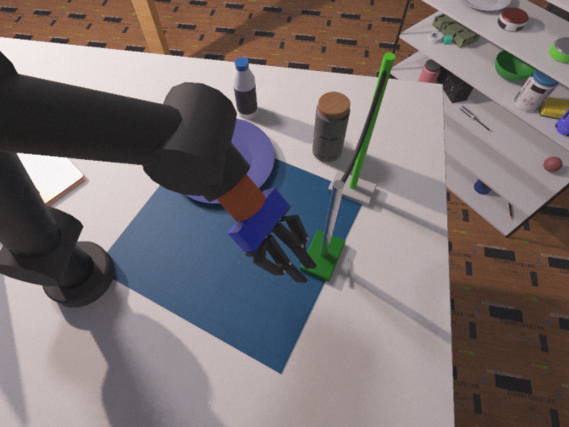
Q: closer one? point (31, 124) / the jar at (330, 126)
Reply in plain English.
A: That would be point (31, 124).
Q: How far is point (75, 234) from me, looking through this camera (centimetres)? Reply in plain English.
A: Somewhere near 60.2 cm.
Q: Which of the bottle at (245, 89) and point (287, 220) is at the front, depth-wise? Reply in plain English.
A: That's point (287, 220).
Q: Point (458, 340) or point (80, 281), which one's closer? Reply in plain English.
A: Looks like point (80, 281).
Q: How far does point (310, 267) lie from the point of view of this shot (centimetres)? Reply in plain English.
A: Estimated at 55.0 cm.
Q: how far the bottle at (245, 89) from the jar at (330, 126)
In centimetres, please. Reply in plain English.
A: They're about 22.6 cm apart.
